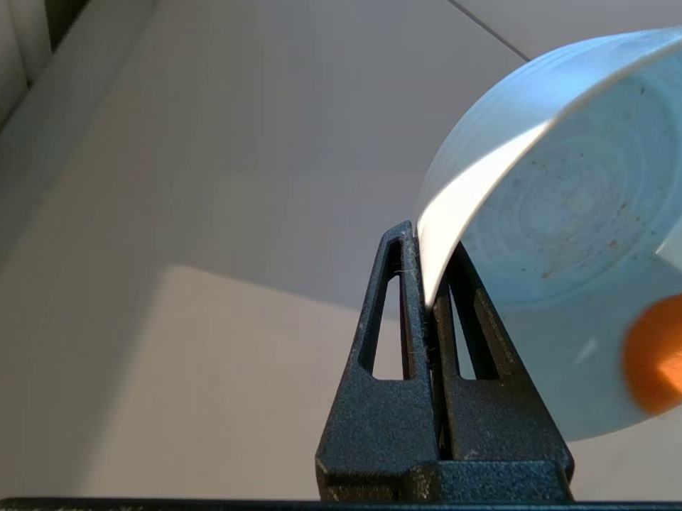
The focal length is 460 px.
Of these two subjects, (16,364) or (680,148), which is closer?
(680,148)

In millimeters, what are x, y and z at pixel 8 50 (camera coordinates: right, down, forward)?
(-123, -77, 183)

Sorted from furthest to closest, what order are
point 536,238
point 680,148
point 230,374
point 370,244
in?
point 370,244 → point 230,374 → point 536,238 → point 680,148

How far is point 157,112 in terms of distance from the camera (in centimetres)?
20.1

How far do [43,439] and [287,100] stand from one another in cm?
17.2

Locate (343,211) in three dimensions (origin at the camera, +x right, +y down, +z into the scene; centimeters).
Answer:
(0.2, -2.2, 23.4)

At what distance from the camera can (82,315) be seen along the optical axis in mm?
173

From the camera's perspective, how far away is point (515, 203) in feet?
0.498

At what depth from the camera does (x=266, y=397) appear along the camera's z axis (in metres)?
0.195

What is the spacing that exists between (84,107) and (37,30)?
4.0cm

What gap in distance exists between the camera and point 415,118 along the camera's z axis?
26.8cm

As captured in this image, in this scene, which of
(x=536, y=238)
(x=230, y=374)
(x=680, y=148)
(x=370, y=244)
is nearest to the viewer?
(x=680, y=148)

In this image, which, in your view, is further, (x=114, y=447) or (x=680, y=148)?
(x=114, y=447)

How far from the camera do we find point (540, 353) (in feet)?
0.538

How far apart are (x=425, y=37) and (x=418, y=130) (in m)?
0.068

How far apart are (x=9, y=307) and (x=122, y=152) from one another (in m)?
0.070

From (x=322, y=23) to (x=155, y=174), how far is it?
0.127 meters

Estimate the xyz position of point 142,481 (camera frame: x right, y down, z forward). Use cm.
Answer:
(-7.0, 8.1, 16.9)

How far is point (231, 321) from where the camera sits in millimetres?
196

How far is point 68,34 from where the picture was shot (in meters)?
0.197

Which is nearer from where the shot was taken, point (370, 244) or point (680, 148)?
point (680, 148)

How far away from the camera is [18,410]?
0.159 m

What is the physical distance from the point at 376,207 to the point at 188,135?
0.096 meters
